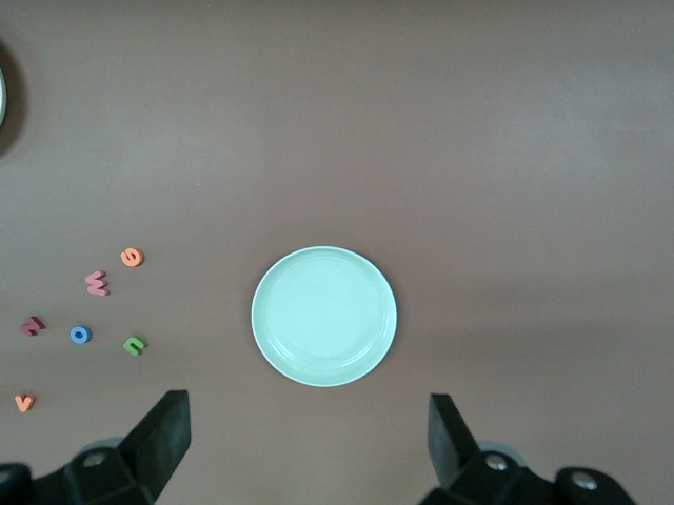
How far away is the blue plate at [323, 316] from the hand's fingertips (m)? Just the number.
0.415
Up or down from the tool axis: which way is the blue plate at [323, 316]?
down
